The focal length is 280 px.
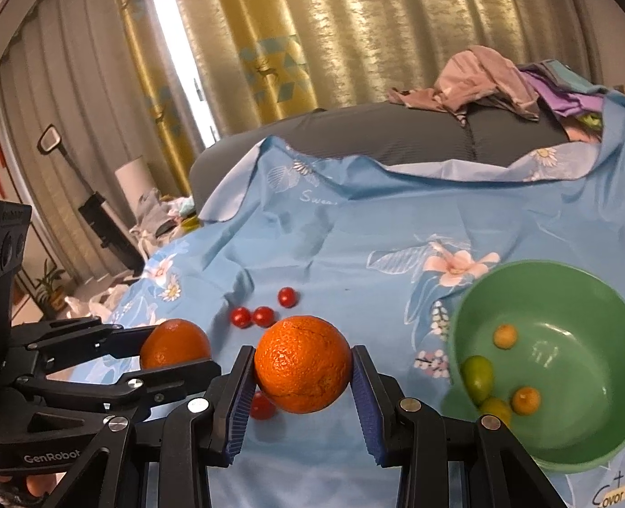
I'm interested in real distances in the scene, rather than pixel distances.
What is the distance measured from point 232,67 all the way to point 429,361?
3.918ft

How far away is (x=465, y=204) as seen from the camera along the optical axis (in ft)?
1.559

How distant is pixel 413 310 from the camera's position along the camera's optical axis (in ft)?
1.009

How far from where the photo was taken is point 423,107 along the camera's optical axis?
1.828 feet

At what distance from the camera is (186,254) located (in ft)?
1.874

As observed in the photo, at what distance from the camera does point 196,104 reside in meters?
1.005

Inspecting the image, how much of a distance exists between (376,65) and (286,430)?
1108mm

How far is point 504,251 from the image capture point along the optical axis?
322 millimetres

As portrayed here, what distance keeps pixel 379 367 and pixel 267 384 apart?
0.639 feet

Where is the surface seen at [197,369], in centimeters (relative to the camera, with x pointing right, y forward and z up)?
(-5.7, 12.0, -5.6)

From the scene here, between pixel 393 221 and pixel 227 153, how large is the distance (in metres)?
0.495

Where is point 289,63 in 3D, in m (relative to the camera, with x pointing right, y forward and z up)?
(-0.083, 0.898, 0.747)

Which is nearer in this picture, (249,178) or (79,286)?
(249,178)

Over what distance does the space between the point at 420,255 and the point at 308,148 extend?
39.7 cm

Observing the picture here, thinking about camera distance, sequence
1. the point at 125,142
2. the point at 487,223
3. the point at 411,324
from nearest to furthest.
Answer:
the point at 411,324 → the point at 487,223 → the point at 125,142

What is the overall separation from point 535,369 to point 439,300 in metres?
0.132

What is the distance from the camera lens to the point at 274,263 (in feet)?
1.370

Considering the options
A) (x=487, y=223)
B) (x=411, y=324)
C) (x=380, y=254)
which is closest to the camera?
(x=411, y=324)

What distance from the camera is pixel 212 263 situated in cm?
51.0

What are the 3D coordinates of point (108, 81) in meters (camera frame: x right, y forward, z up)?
(-1.005, 0.915, 0.912)

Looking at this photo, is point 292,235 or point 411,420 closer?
point 411,420

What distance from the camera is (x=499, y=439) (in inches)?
2.02

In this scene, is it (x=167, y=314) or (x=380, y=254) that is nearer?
(x=380, y=254)
